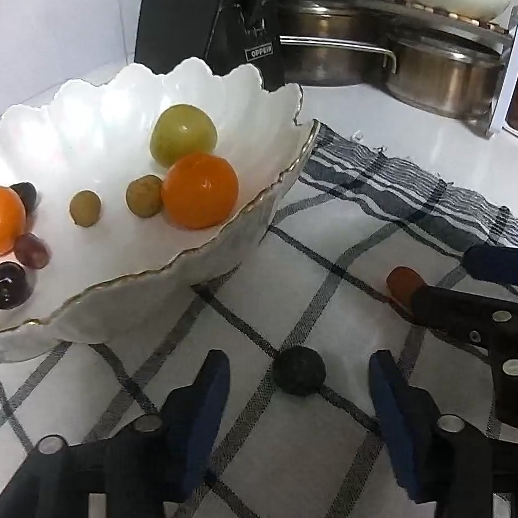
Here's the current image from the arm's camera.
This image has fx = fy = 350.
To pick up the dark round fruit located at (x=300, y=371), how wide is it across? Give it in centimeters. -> 2.3 centimeters
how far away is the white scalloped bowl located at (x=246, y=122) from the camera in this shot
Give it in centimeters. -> 23.0 centimeters
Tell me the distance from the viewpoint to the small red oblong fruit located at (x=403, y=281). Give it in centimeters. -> 17.3 centimeters
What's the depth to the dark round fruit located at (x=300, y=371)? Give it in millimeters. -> 136 millimeters
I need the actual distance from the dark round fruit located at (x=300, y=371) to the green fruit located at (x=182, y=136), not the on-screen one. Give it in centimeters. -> 16.6 centimeters
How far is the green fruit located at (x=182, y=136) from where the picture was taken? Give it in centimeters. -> 20.8 centimeters
